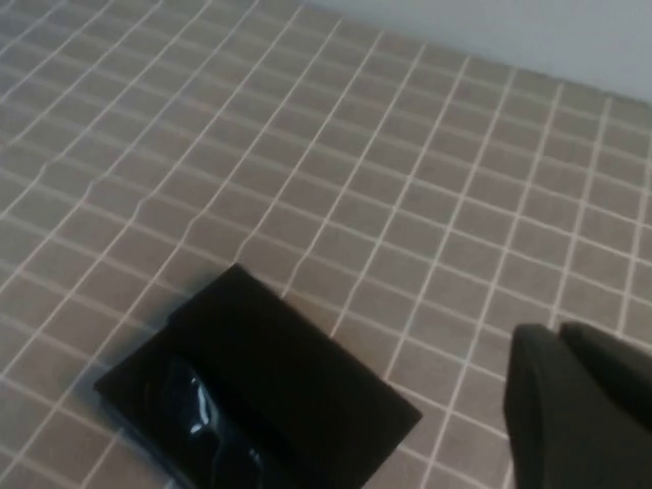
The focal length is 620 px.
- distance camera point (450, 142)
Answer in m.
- 0.598 metres
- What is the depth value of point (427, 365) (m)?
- 0.463 metres
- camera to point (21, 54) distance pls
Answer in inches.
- 25.7 inches
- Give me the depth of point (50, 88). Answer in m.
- 0.625 metres
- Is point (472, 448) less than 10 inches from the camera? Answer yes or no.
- No
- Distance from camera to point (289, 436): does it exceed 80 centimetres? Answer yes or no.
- No
